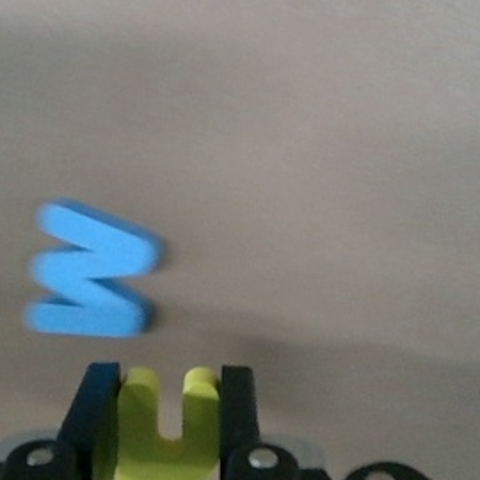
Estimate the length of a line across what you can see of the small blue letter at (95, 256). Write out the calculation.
Actual span: about 3.5 cm
Edge pixels: (84, 334), (102, 213)
Apparent span = sqrt((102 - 84)^2 + (334 - 213)^2) = 122 px
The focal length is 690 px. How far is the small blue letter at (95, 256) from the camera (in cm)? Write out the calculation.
Depth = focal length * actual span / apparent span = 690 * 3.5 / 122 = 19.8 cm
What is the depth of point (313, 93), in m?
0.178
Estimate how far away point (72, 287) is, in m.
0.191
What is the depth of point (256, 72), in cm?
17.8
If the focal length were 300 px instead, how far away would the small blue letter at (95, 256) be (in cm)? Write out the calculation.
Depth = focal length * actual span / apparent span = 300 * 3.5 / 122 = 8.6 cm
